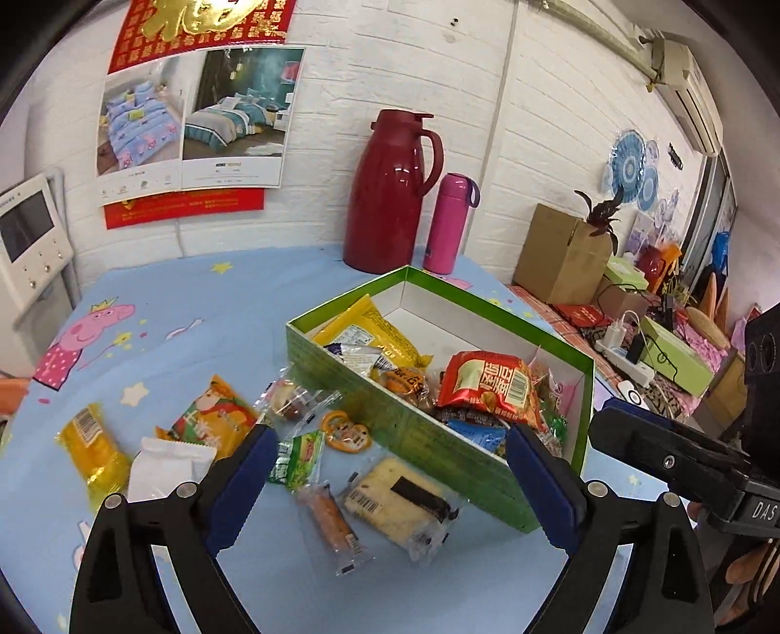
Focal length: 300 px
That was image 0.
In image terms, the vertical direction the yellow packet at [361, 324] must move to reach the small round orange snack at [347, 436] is down.
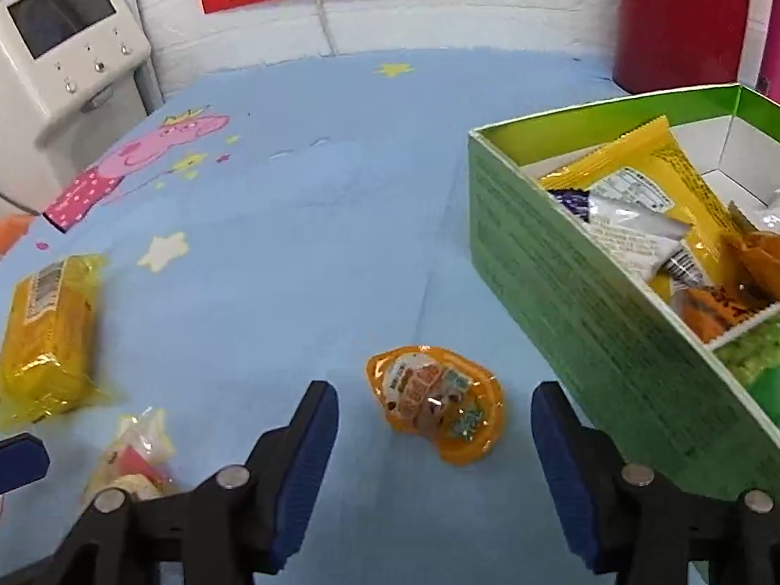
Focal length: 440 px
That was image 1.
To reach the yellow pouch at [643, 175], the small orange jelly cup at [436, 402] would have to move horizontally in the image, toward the right.
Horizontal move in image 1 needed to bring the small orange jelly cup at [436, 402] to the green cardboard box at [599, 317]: right.
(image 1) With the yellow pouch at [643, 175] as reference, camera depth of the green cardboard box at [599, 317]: closer.
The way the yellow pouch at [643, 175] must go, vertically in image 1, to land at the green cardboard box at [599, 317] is down.
